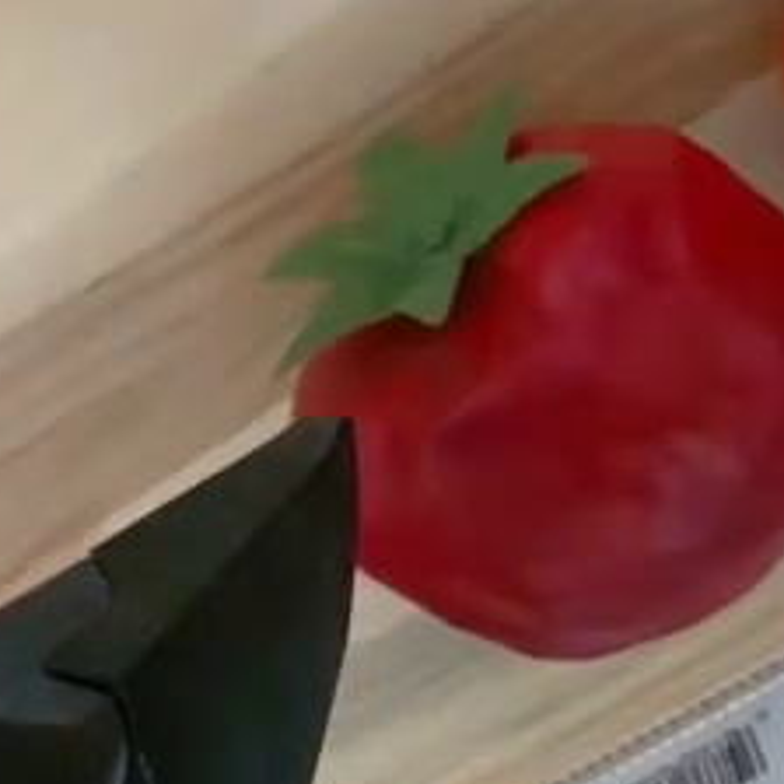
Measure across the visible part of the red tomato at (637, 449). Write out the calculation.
Physical size ≈ 5.0 cm
Endpoints: (464, 291), (768, 570)
Apparent size = √((768 − 464)² + (570 − 291)²) = 413 px
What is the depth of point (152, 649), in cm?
6.3
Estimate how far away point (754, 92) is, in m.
0.17
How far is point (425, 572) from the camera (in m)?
0.13
